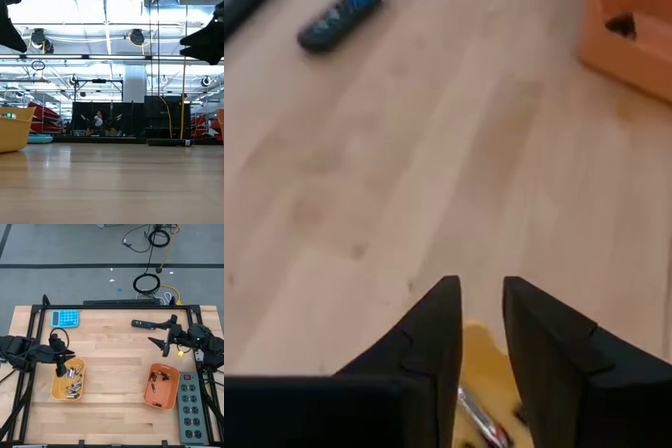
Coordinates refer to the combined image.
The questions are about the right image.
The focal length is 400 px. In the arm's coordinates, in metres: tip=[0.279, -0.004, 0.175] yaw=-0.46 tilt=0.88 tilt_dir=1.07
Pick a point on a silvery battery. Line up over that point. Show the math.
Silvery battery: at (472, 414)
Spot straight below the gripper: (451, 397)
Gap right in the picture ≈ 0.013 m
Gap up in the picture ≈ -0.010 m
Picture right, in the arm's axes = (cos(yaw), sin(yaw)) = (cos(-0.46), sin(-0.46)) = (0.896, -0.444)
Picture up, in the arm's axes = (-sin(yaw), cos(yaw)) = (0.444, 0.896)
Move = gap right × picture right + gap up × picture up = 0.013 × (0.896, -0.444) + (-0.010) × (0.444, 0.896) = (0.007, -0.015) m
Goal = tip + move = (0.279, -0.004) + (0.007, -0.015) = (0.286, -0.019) m
Length of the move = √(0.007² + (-0.015)²) = 0.017 m
Lined up already (within 0.02 m)? 0.017 < 0.02, so yes
